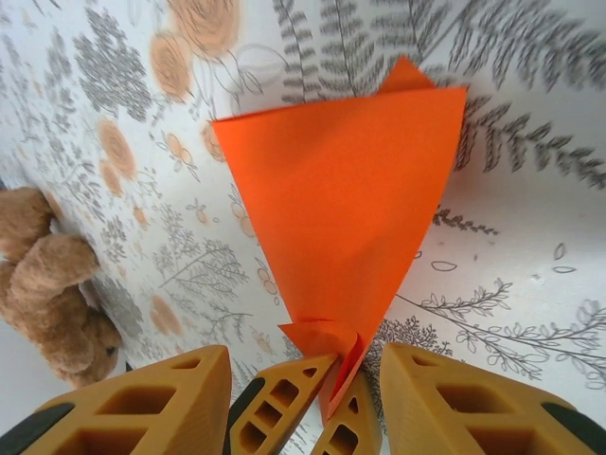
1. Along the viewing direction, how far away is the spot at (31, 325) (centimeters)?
47.3 centimeters
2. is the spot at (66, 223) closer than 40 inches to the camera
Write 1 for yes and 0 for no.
1
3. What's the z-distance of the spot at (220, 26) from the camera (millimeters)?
138 millimeters
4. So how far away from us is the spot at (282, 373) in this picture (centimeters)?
17.6 centimeters
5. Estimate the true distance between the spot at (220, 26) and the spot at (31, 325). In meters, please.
0.504 meters
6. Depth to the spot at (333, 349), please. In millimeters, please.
180 millimeters
